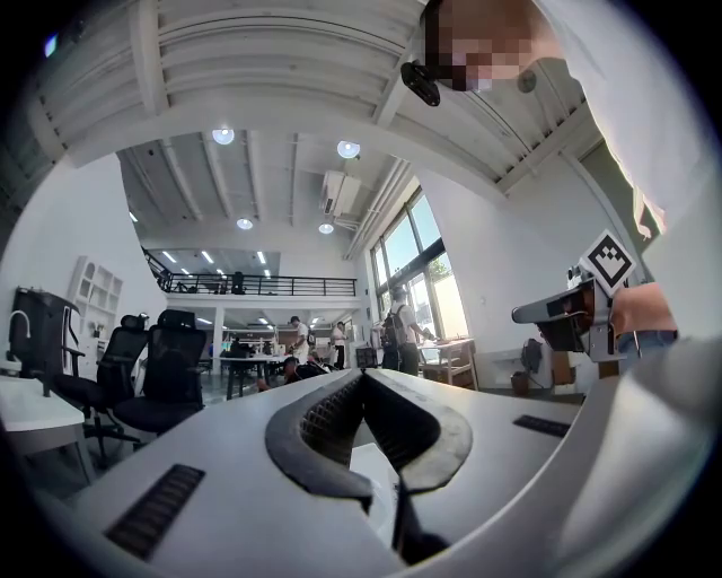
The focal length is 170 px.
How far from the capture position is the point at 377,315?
5.733 meters

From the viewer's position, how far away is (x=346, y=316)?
24.988 feet

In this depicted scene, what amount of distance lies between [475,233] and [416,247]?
6.162 feet

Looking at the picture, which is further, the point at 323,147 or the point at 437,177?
the point at 323,147

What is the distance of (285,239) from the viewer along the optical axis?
659.9 centimetres

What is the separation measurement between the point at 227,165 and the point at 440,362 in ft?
24.423

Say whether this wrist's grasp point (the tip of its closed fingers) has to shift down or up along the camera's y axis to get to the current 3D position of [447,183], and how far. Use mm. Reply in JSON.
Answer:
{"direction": "up", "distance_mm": 2039}

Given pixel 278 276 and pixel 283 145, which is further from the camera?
pixel 278 276

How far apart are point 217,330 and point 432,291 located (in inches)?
263.73

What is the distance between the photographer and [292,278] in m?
6.257

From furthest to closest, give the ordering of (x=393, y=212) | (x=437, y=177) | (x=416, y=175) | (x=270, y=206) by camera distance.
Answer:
(x=270, y=206)
(x=393, y=212)
(x=416, y=175)
(x=437, y=177)

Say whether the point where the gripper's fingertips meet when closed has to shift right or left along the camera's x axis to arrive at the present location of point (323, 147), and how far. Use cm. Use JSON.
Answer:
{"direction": "left", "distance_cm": 101.9}

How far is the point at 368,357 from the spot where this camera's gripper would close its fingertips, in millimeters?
5934

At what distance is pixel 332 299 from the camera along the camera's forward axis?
6.523 m

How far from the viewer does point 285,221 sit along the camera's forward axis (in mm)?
6725

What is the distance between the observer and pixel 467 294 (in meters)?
2.480

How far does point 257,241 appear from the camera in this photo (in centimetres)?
615.9

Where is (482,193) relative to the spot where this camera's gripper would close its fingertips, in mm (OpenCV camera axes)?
(1545, -1234, 1587)

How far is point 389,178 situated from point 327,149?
79.58 inches

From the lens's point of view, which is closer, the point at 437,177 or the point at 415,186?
the point at 437,177

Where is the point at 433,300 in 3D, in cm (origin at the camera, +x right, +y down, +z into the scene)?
(165.4, 29.6, 355.1)

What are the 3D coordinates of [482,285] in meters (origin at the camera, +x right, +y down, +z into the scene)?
(1.857, -0.035, 2.225)

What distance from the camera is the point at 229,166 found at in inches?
155.69

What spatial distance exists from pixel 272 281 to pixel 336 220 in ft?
10.946

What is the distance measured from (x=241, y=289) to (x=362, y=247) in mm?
4877

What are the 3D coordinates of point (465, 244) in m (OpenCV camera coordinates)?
(1.767, -0.713, 2.502)

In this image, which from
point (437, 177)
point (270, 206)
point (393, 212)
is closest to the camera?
point (437, 177)
